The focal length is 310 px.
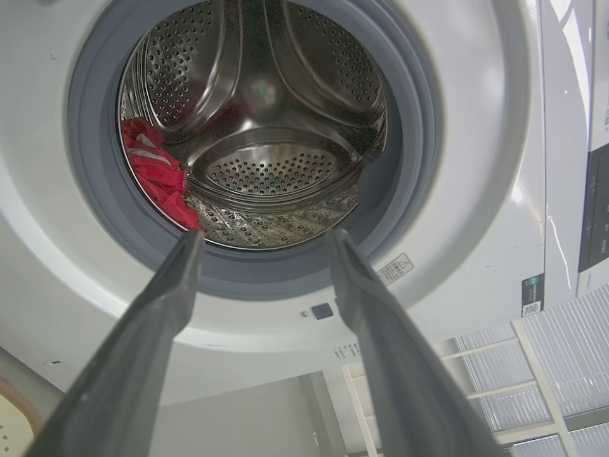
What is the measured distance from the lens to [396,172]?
1.041 ft

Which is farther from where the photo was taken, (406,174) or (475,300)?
(475,300)

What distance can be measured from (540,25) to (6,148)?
466mm

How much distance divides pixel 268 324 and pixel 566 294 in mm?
358

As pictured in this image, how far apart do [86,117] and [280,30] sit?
415mm

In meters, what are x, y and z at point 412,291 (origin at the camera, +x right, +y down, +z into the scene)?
(0.124, 0.074, 0.383)

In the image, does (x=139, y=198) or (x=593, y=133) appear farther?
(x=139, y=198)

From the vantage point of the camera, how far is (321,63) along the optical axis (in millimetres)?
587

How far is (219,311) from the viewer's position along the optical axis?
0.400m

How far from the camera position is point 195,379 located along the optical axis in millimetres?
447

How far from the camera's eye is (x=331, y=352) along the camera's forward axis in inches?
16.62

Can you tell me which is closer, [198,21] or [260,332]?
[260,332]

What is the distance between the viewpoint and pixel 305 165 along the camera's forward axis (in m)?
0.718

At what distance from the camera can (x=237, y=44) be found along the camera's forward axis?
0.554m

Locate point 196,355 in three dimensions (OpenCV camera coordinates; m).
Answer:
(-0.146, 0.172, 0.412)

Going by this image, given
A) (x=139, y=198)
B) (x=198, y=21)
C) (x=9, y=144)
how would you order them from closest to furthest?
1. (x=9, y=144)
2. (x=139, y=198)
3. (x=198, y=21)

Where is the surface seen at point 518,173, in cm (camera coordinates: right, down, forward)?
(19.2, -5.0, 29.8)

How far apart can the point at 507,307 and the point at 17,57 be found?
1.826ft

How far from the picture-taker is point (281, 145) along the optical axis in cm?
68.1

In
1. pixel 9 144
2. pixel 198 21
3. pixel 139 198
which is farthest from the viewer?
pixel 198 21

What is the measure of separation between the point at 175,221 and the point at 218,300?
124mm

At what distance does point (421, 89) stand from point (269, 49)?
1.320ft

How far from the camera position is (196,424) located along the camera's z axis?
764 mm
